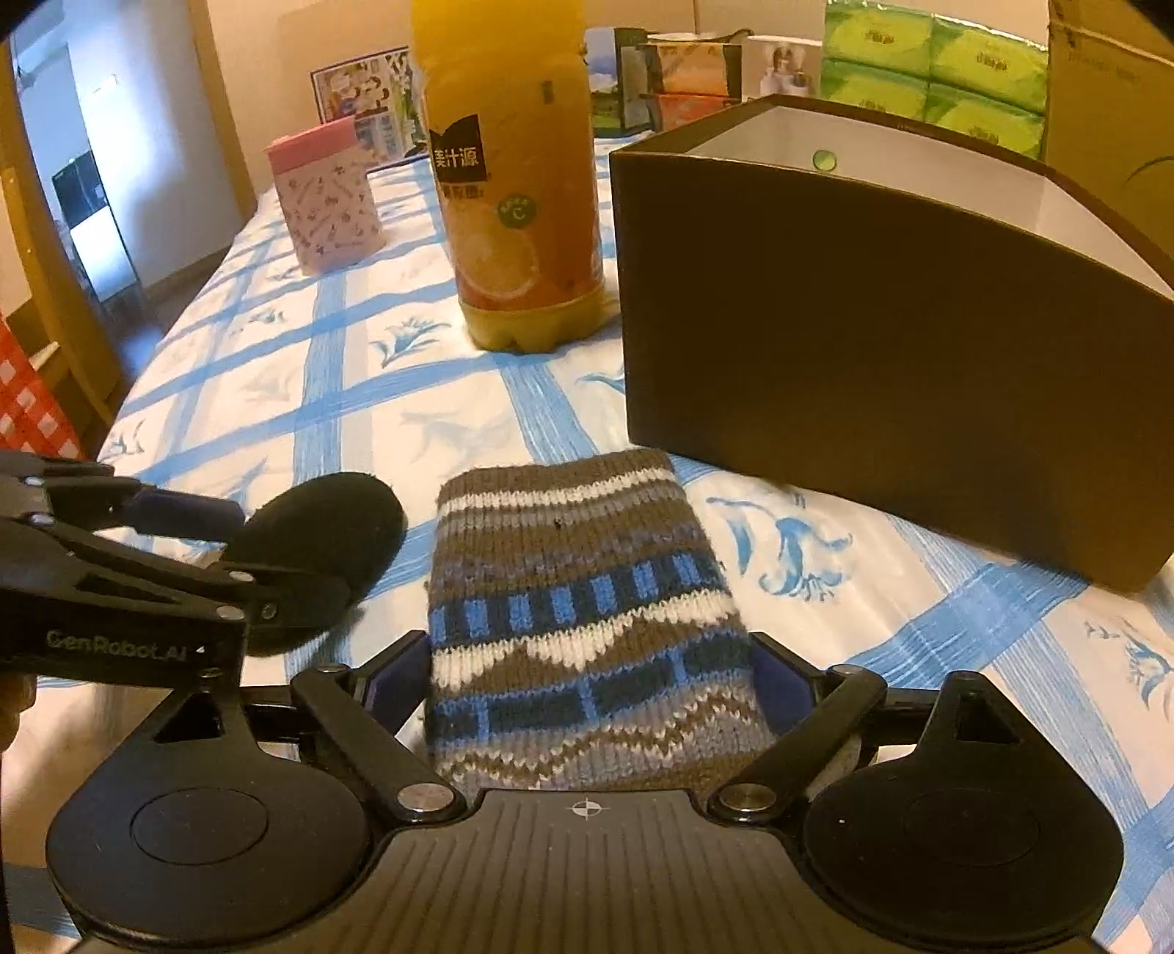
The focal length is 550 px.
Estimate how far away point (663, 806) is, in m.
0.061
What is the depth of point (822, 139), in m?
0.346
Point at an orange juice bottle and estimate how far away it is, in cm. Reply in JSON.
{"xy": [507, 94], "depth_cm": 19.2}
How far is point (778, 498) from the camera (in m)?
0.195
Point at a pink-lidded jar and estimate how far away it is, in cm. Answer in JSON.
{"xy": [320, 166], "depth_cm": 35.8}
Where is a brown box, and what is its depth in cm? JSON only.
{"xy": [952, 352], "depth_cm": 13.0}
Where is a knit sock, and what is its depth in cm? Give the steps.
Location: (588, 637)
Opposite edges: (429, 624), (741, 623)
Size in the image = √((741 - 429)² + (624 - 623)²) = 312 px
Actual size ≈ 8.5 cm
Distance from the camera = focal length · actual size / size in the image = 550 · 8.5 / 312 = 15.0 cm
